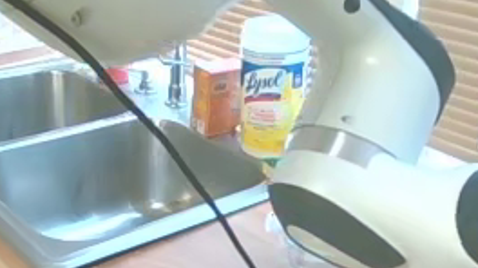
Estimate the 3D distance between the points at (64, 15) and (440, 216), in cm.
25.9
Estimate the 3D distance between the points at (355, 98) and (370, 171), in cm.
5.2
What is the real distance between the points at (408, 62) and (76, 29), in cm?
24.8
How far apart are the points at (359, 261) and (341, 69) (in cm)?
13.5
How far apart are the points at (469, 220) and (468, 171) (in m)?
0.032
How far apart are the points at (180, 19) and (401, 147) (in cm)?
20.2
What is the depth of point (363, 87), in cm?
49.0
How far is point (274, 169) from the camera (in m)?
0.506
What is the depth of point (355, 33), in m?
0.482
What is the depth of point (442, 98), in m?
0.520
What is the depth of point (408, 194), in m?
0.466
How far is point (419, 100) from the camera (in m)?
0.498
